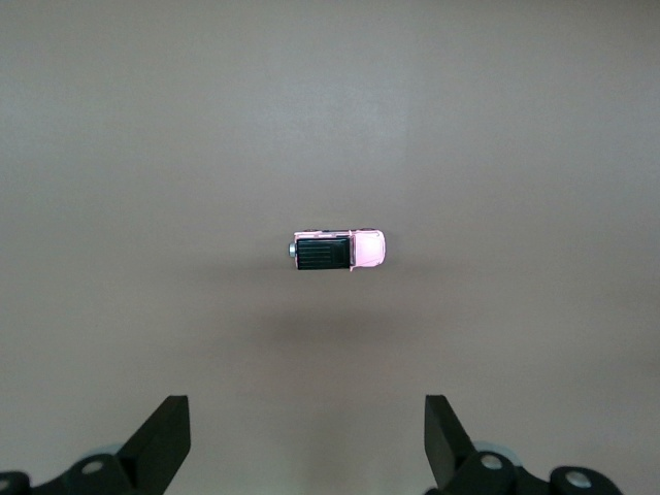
[request] How far is the surface at (486, 406) located from the surface at (546, 264)?
A) 24 cm
B) 16 cm
[reply] A
[request] how far away is the surface at (332, 389) from the camera in this shot
A) 124 cm
B) 62 cm
[reply] B
[request] Determine the distance from the surface at (332, 389) to the surface at (386, 440).
A) 6 cm
B) 12 cm
[reply] B
[request] the depth at the surface at (234, 283)?
A) 58 cm
B) 92 cm
C) 145 cm
[reply] A
[request] Find the depth of the surface at (486, 406).
A) 62 cm
B) 111 cm
C) 19 cm
D) 34 cm
[reply] A
[request] Taking depth into account, what's the distance between the surface at (329, 295) and the surface at (234, 283)?
A) 14 cm
B) 7 cm
[reply] A
[request] From the camera, how far is the surface at (546, 264)?
A) 58 cm
B) 115 cm
C) 229 cm
[reply] A
[request] Estimate the camera's range to the surface at (386, 440).
A) 188 cm
B) 37 cm
C) 109 cm
D) 63 cm
[reply] D
